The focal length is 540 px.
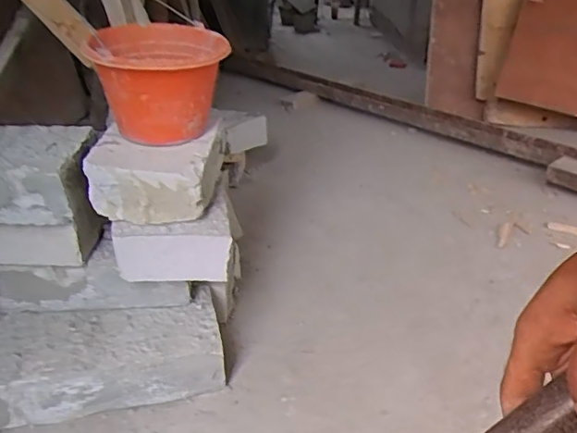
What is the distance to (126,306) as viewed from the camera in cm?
103.3

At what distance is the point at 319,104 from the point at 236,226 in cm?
115.1

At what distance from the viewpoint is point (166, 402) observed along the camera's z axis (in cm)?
96.5

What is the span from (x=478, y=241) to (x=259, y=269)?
631 mm

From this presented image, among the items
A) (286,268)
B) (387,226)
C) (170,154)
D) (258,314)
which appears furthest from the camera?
(387,226)

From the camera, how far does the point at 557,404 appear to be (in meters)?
0.292

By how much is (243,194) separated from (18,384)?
0.924 m

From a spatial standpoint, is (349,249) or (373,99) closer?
(349,249)

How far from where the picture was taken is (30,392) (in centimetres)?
87.7

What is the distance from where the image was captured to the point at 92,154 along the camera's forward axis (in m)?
0.879

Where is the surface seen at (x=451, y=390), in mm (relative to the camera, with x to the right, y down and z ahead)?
(303, 324, 1009)

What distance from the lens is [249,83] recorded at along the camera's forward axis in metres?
2.764

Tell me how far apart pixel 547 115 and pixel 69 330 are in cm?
197.8

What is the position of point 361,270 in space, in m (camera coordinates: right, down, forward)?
(0.183, 0.136, 1.367)

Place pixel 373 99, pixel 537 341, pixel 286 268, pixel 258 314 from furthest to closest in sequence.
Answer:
pixel 373 99 > pixel 286 268 > pixel 258 314 > pixel 537 341

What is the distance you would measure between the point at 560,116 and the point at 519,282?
1184 mm

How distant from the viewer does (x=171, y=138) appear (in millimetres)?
928

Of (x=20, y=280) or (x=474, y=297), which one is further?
(x=474, y=297)

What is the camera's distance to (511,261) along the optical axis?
4.516 ft

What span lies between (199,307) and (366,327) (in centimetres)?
37.6

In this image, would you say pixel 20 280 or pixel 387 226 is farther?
pixel 387 226

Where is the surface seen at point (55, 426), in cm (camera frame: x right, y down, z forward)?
(-39.2, 35.3, 91.5)

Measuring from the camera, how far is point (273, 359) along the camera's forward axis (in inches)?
42.53
